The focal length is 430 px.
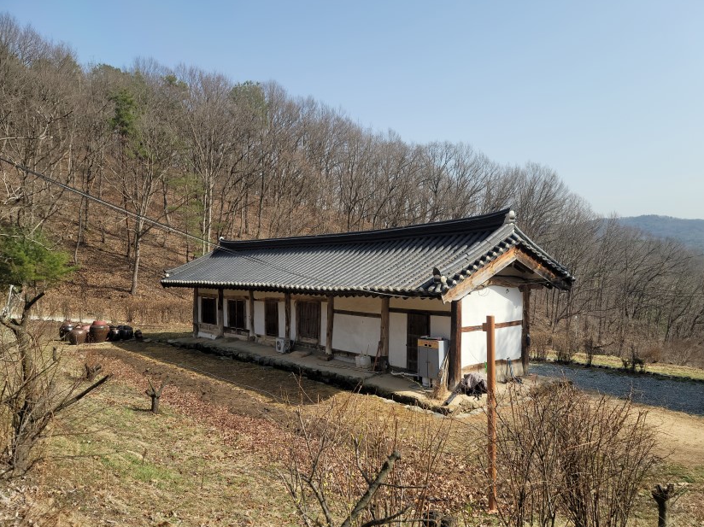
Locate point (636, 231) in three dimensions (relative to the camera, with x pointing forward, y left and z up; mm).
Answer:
(49602, -33486, 3723)

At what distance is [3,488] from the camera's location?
14.2 feet

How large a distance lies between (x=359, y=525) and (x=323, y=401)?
774 cm

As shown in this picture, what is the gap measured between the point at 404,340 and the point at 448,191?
114ft

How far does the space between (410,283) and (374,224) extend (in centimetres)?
3255

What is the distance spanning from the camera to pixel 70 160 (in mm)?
27514

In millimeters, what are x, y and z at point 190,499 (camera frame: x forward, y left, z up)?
(5467, 2062, -3020)

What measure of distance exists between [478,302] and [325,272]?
5.42 meters

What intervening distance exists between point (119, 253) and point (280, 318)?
21941 millimetres

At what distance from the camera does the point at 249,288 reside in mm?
16137

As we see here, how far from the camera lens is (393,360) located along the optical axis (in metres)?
12.7

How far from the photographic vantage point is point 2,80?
2519 cm

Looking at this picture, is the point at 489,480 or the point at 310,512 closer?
the point at 489,480

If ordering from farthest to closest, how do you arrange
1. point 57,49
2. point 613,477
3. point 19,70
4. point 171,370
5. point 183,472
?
point 57,49 > point 19,70 > point 171,370 > point 183,472 > point 613,477

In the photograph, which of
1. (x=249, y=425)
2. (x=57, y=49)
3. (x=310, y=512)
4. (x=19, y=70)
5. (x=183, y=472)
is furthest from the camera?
(x=57, y=49)

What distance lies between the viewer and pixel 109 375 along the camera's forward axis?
4810 millimetres

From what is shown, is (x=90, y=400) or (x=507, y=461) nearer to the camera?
(x=507, y=461)

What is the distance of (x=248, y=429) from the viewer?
842 centimetres

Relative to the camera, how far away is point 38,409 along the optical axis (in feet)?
15.0

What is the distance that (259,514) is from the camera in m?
5.31

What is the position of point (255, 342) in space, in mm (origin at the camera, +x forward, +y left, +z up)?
(17696, 3986, -3260)

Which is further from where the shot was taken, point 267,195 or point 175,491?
point 267,195

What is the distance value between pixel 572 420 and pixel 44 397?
5376 millimetres
